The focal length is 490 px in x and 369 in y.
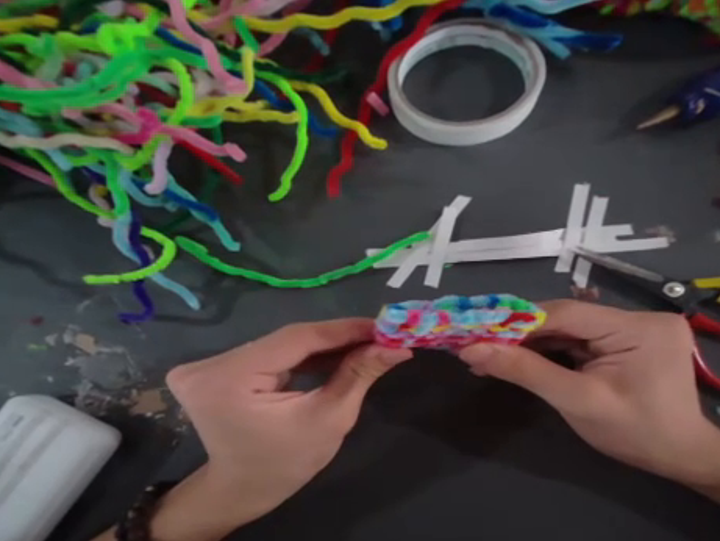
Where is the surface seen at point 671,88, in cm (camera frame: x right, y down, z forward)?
(18.5, -13.8, 31.6)

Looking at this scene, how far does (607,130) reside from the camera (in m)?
0.316

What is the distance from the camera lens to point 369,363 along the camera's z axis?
0.710 feet

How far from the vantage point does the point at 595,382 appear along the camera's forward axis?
200mm

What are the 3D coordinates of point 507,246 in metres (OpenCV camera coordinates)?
(0.087, -0.017, 0.294)

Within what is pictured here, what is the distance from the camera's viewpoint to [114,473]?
290 millimetres

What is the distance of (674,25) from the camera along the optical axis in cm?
33.3

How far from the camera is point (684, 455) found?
7.56 inches

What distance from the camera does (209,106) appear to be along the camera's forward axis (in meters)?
0.317

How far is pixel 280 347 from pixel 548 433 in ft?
0.559

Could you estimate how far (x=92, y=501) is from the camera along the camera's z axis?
0.928 feet

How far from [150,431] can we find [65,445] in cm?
4.4

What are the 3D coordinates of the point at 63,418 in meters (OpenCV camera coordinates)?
(-0.171, 0.114, 0.280)

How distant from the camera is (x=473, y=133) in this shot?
31.9cm

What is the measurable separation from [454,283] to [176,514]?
0.220 metres
